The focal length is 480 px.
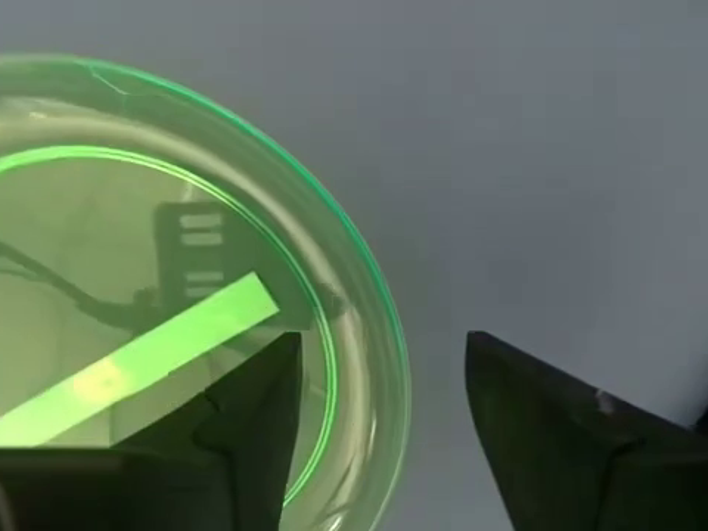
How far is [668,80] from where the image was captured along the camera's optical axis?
0.345ft

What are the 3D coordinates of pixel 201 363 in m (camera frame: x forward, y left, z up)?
(0.119, 0.039, -0.025)

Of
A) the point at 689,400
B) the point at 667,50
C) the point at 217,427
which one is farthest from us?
the point at 689,400

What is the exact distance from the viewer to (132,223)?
11.2 centimetres

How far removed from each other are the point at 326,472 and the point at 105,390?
6.2 cm

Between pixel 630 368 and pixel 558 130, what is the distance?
0.205 feet

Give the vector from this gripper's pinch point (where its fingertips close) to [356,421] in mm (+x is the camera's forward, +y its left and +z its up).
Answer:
(16, 6, -21)

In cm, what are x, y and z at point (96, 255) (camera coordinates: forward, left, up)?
(11.3, 6.2, 0.2)

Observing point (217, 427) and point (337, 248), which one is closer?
point (217, 427)

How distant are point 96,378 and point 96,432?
15 millimetres

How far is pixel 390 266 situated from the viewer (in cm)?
11.4

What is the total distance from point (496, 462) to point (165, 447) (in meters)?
0.063

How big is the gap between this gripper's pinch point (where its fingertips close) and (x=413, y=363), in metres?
0.015

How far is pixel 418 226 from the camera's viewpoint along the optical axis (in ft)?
0.367

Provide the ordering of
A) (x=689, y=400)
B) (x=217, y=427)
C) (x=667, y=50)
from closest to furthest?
(x=217, y=427) → (x=667, y=50) → (x=689, y=400)

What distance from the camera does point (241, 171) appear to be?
0.360ft

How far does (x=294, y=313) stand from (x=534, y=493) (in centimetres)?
6.4

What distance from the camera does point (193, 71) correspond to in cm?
10.3

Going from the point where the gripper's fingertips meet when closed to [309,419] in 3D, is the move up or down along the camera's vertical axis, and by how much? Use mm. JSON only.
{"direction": "down", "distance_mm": 21}

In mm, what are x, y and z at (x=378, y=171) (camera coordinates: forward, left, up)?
(109, -5, 21)

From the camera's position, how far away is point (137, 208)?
111mm

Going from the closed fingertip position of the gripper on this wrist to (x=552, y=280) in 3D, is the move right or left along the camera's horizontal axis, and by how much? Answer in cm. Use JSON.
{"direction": "right", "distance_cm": 4.1}

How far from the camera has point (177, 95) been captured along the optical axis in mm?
105

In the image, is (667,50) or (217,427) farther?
(667,50)

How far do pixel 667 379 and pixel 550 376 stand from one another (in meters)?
0.062

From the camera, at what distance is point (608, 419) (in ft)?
0.219
